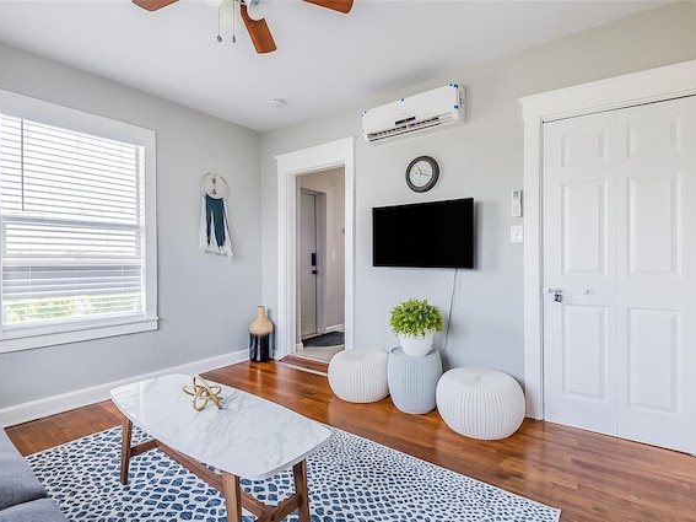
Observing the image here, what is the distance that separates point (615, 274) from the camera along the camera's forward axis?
227 cm

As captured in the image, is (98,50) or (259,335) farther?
(259,335)

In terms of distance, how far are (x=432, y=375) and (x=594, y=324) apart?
110cm

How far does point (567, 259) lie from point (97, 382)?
3.61 metres

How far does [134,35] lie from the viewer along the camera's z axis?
97.8 inches

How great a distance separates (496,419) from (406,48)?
2.49 meters

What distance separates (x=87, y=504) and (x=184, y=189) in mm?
2592

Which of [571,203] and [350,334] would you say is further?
[350,334]

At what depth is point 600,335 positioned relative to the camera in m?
2.32

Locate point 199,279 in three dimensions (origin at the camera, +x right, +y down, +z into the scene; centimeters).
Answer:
(-144, 18, 377)

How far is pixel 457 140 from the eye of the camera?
289cm

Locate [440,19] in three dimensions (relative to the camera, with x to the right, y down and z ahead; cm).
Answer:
(56, -146, 226)

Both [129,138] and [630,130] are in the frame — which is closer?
[630,130]

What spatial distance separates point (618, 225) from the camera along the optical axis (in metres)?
2.25

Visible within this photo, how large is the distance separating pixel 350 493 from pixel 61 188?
2877 mm

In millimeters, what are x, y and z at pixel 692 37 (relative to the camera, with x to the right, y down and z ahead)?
(1928, -1248, 2023)

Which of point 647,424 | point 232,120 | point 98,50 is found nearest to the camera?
point 647,424

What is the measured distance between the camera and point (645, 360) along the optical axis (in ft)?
7.17

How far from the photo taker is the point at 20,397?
8.89ft

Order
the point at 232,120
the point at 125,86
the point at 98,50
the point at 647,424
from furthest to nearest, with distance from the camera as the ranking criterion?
the point at 232,120 → the point at 125,86 → the point at 98,50 → the point at 647,424

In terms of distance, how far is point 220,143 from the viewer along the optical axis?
396 centimetres

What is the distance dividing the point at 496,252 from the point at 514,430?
1.19 meters

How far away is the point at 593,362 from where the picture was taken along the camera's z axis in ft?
7.70
